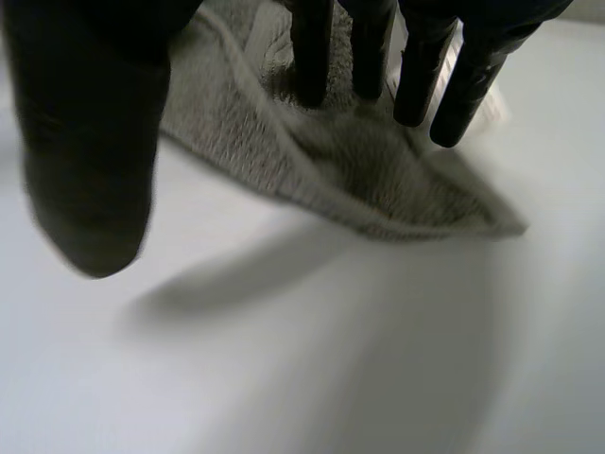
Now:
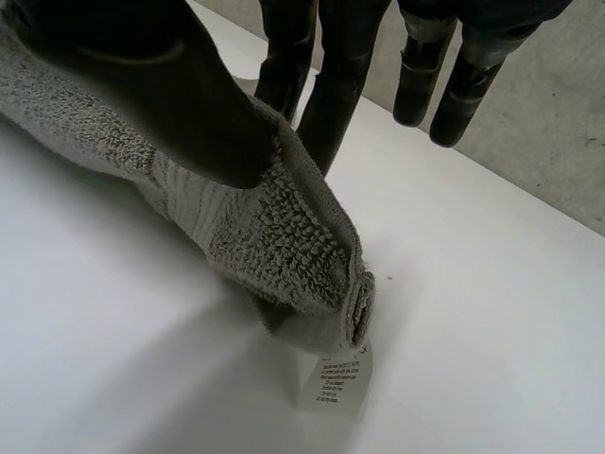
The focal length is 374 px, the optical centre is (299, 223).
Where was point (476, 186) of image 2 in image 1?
out of view
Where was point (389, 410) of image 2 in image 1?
out of view
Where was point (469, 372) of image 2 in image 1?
out of view
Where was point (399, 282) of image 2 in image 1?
out of view
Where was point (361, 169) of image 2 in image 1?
[604, 96]
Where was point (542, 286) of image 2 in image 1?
out of view
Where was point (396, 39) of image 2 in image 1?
out of view
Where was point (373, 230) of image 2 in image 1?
out of view
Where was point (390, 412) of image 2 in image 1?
out of view
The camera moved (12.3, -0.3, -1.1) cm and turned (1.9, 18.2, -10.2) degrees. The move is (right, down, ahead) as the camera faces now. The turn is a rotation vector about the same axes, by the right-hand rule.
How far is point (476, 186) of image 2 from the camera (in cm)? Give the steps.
Same point in image 1: out of view, so can't triangulate
Estimated depth ≈ 55.3 cm
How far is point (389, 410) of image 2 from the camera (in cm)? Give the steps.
Same point in image 1: out of view, so can't triangulate
Estimated depth ≈ 28.4 cm
